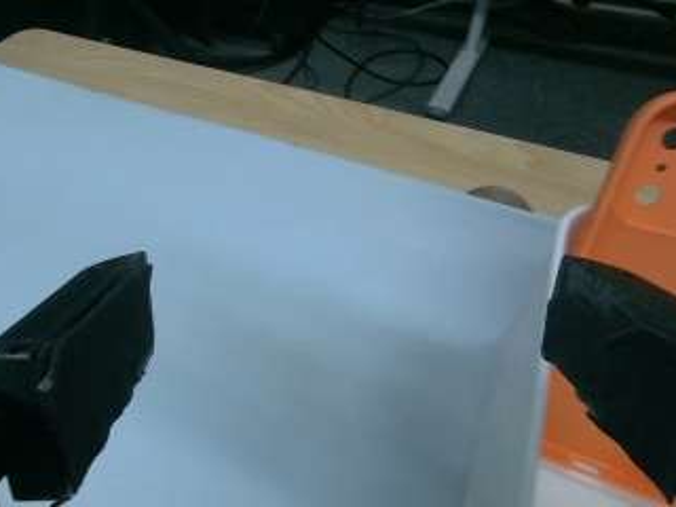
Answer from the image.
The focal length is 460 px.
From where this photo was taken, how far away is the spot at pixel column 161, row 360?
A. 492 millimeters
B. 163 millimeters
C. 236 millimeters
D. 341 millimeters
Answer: C
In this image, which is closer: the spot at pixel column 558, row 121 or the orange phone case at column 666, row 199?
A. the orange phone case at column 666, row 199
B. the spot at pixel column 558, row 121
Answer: A
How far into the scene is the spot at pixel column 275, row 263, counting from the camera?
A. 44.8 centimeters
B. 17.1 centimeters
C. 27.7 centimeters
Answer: C
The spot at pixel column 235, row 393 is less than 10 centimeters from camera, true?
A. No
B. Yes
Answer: A
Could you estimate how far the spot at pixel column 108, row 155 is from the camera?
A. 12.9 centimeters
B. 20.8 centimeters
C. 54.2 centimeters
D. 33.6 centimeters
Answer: D
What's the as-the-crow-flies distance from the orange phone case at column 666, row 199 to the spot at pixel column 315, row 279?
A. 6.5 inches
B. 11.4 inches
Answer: A
